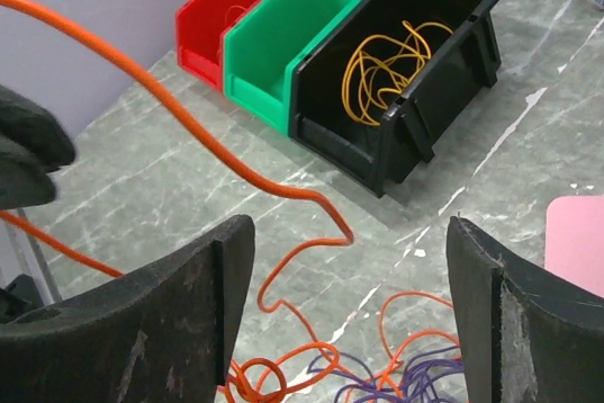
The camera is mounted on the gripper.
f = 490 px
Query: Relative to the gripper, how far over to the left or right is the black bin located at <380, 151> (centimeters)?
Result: Right: 1.5 cm
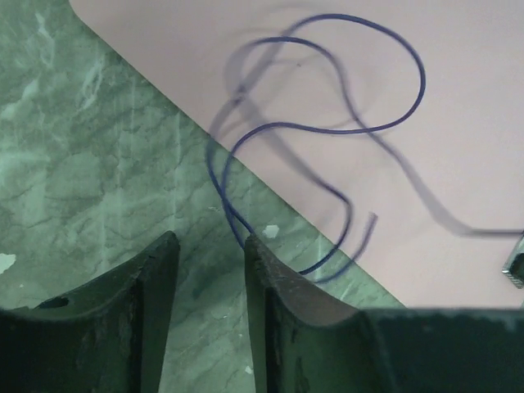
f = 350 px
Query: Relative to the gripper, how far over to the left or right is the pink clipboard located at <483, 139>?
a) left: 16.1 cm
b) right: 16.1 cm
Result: b) right: 16.1 cm
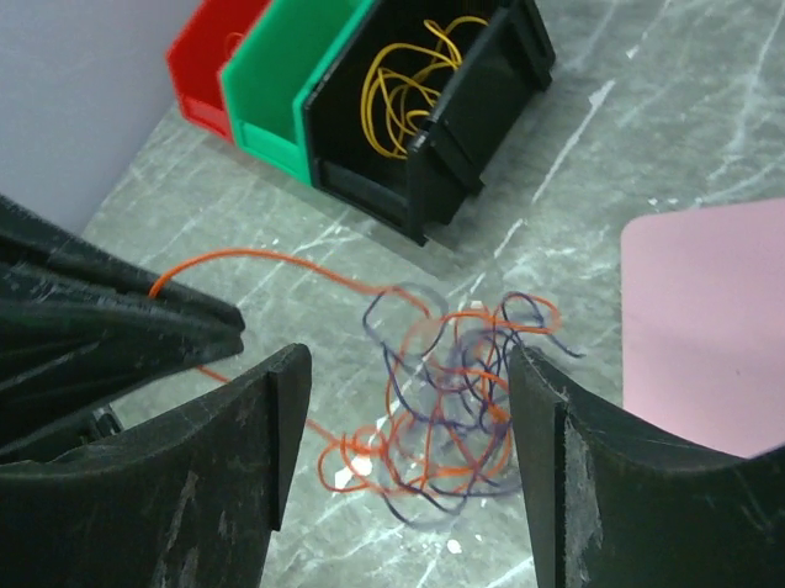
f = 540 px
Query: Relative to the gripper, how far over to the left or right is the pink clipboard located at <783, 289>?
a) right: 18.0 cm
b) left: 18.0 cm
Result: a) right: 18.0 cm
